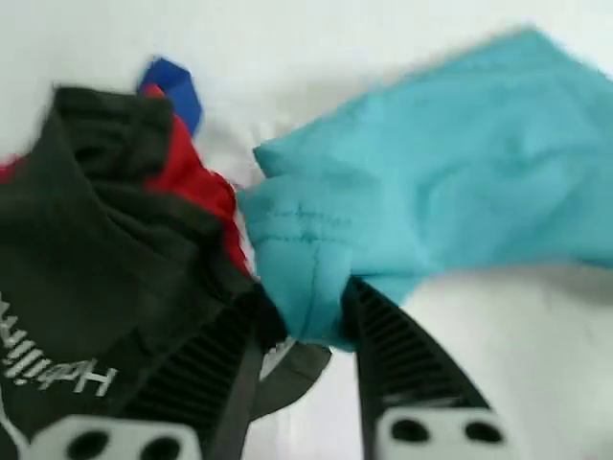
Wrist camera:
**Question:** In this photo, does pixel (440, 383) lie less than 5 inches from the point the shot was taken from?
**Answer:** Yes.

**Question:** In this photo, does the dark shirt at (95, 260) lie less than 20 inches from the point the shot was taken from?
**Answer:** Yes.

**Question:** In this photo, does the red shirt at (192, 182) lie less than 5 inches from the point the shot was taken from?
**Answer:** No.

